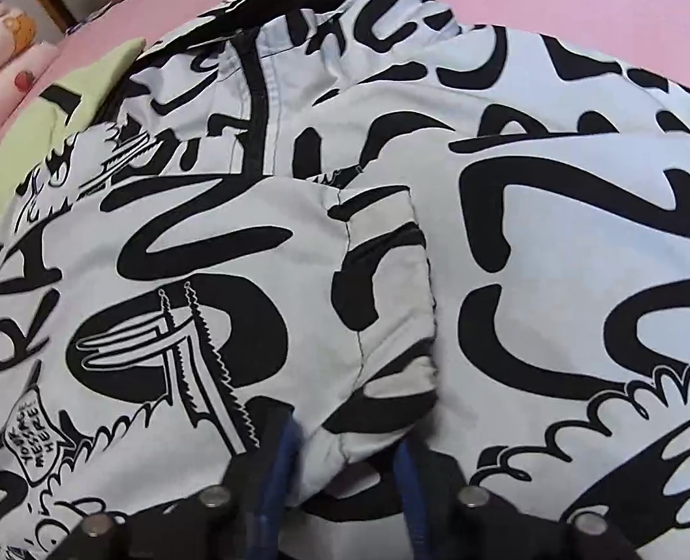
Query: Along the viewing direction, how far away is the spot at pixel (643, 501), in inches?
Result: Close to 3.0 inches.
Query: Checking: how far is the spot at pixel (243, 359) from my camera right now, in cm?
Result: Depth: 13.4 centimetres.
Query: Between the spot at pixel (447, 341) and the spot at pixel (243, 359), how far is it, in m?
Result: I get 0.069 metres.
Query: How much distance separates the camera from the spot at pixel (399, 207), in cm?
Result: Roughly 15.1 centimetres from the viewpoint.
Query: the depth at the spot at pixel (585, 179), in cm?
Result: Depth: 13.2 centimetres.
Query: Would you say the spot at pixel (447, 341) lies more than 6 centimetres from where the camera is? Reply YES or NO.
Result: YES.
